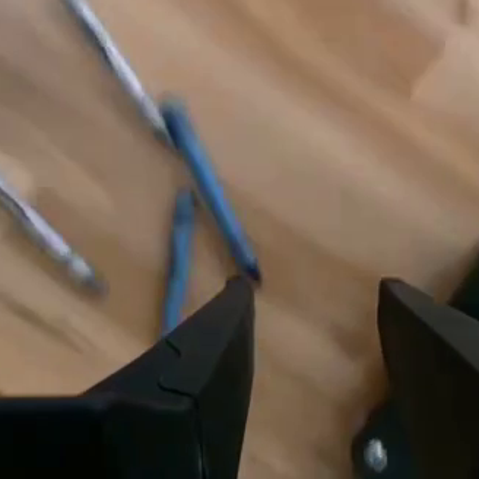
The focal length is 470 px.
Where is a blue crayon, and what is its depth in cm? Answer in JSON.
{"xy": [180, 129], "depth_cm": 21.2}
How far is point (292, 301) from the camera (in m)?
0.220
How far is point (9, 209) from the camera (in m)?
0.214
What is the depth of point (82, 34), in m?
0.217
